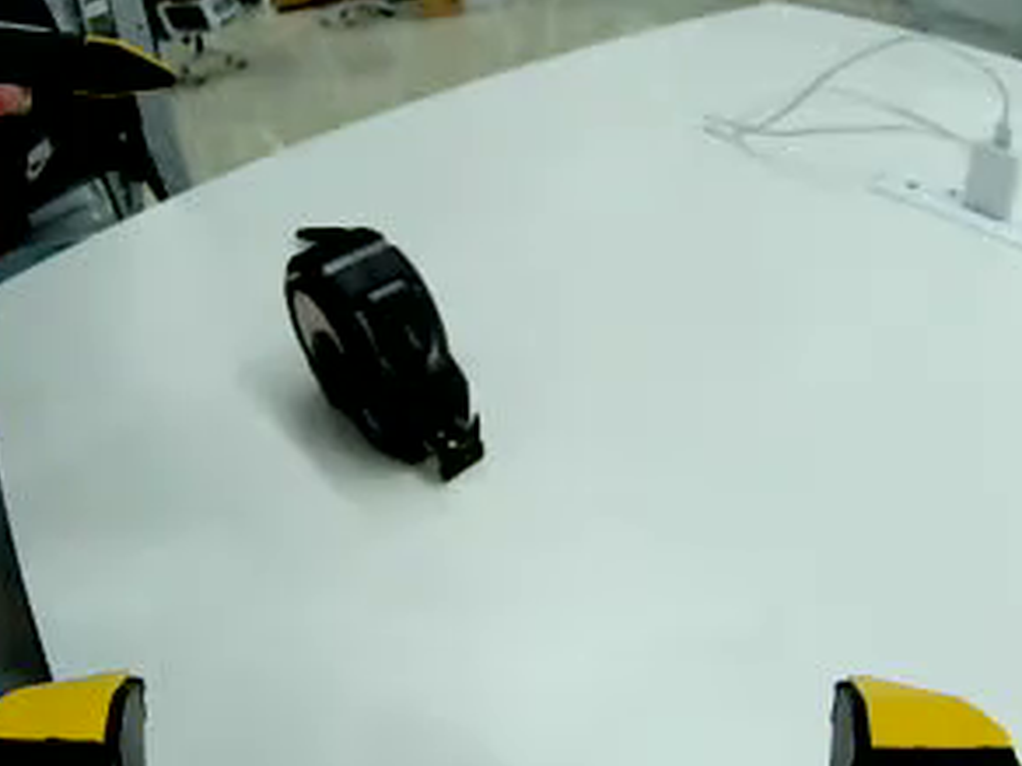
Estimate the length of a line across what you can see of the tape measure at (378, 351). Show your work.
Physical span ≈ 10.7 cm
Endpoints: (329, 229), (424, 462)
Span in the image = √((424 - 329)² + (462 - 229)²) = 252 px
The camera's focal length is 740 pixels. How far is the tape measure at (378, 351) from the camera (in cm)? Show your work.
Distance = focal length · physical span / span in the image = 740 · 10.7 / 252 = 31.4 cm
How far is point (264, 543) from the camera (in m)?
0.280
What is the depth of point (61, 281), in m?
0.514
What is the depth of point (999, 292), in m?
0.370
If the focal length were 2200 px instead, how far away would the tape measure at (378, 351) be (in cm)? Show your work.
Distance = focal length · physical span / span in the image = 2200 · 10.7 / 252 = 93.4 cm
